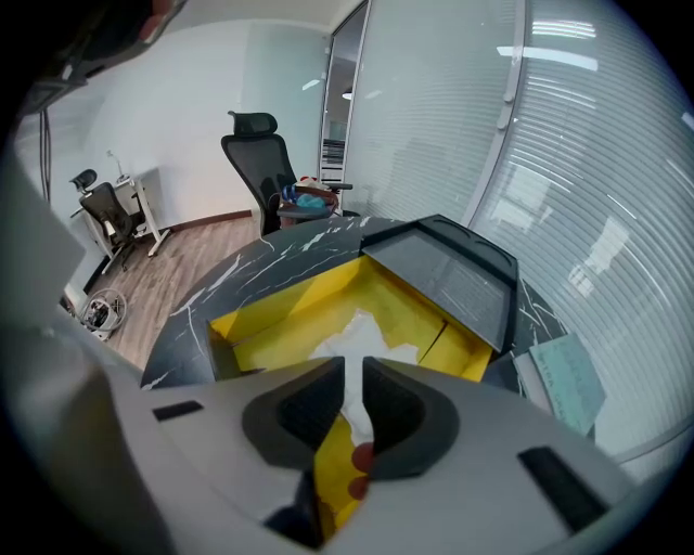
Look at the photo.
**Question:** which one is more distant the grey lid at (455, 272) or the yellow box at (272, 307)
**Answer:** the grey lid

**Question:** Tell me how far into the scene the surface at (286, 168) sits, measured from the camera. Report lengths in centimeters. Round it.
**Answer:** 94 centimeters

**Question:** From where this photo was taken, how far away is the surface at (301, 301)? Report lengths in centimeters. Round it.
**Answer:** 19 centimeters

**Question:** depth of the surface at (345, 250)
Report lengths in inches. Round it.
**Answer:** 12 inches

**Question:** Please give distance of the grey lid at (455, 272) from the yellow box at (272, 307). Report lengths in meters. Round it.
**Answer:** 0.24 meters

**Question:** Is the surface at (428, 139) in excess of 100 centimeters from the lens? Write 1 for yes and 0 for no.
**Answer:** 0

